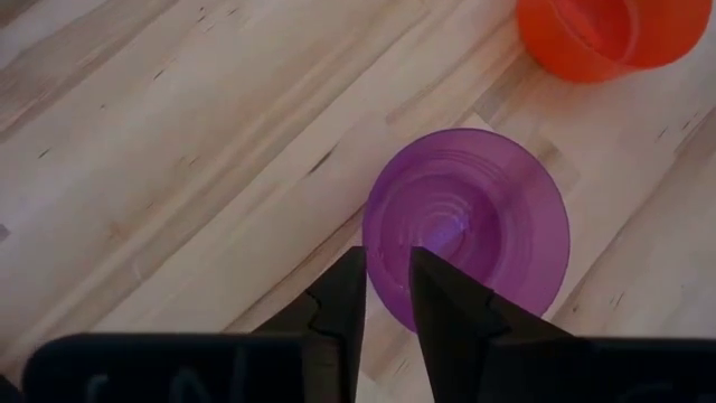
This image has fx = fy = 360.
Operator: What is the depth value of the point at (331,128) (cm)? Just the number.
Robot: 23.2
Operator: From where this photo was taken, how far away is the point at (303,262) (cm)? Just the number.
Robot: 22.2
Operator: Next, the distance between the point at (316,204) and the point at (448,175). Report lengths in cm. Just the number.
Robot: 8.7
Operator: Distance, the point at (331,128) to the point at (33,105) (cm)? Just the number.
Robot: 17.2
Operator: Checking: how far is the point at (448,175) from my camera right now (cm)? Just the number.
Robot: 23.4
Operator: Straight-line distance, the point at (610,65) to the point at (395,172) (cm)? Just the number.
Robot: 14.6
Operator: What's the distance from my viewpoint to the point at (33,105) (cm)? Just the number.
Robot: 20.6
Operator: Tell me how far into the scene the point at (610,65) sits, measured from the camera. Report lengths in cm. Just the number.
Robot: 21.9
